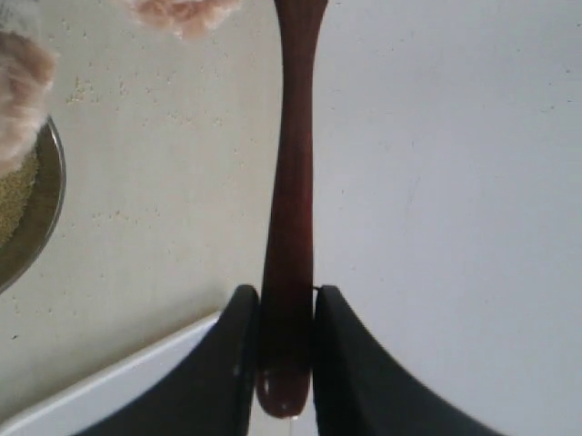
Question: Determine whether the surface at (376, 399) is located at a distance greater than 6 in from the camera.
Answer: no

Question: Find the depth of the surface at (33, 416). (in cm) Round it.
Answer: about 33 cm

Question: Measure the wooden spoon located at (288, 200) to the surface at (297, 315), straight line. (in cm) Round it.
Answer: about 3 cm

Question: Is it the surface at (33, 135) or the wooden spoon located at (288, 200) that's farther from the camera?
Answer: the surface at (33, 135)

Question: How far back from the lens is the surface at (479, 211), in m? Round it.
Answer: about 0.44 m

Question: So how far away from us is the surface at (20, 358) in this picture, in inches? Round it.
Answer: about 13 in

